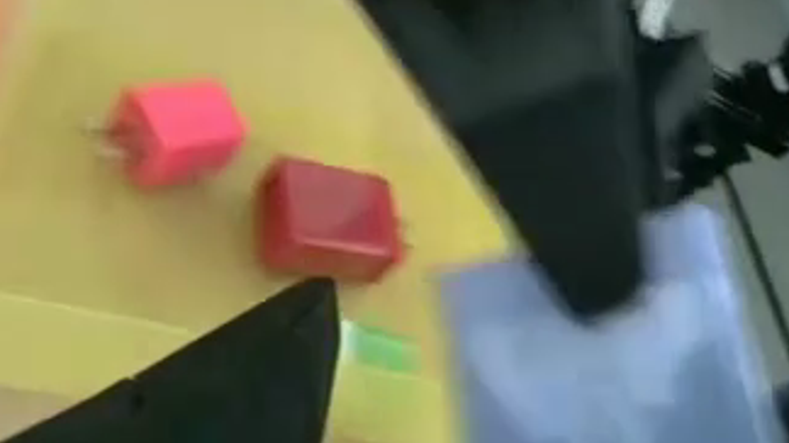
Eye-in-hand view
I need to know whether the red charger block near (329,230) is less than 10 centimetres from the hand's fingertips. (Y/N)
N
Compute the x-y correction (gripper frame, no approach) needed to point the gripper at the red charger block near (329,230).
8.4 centimetres to the left, then 8.2 centimetres down
